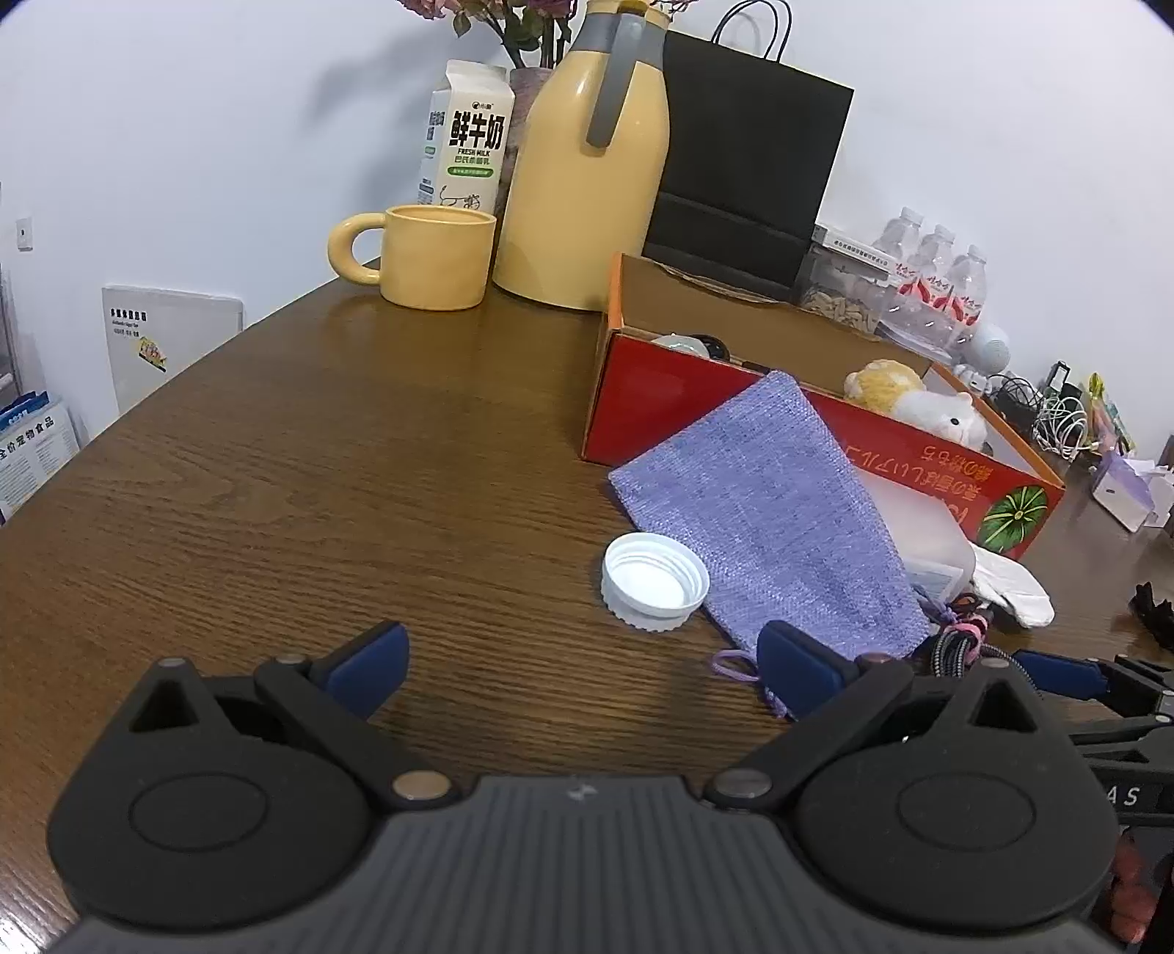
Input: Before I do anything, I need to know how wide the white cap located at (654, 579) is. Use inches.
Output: My estimate is 1.6 in.
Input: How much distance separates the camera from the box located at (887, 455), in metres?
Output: Roughly 0.260 m from the viewpoint.
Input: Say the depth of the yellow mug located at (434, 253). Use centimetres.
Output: That's 39.1 cm.
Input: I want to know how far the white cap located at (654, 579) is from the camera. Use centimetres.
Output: Maybe 20.0 cm.
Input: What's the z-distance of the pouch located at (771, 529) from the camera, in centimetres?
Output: About 22.2 cm from the camera.
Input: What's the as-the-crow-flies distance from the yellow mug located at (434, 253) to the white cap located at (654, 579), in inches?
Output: Estimated: 12.7 in.
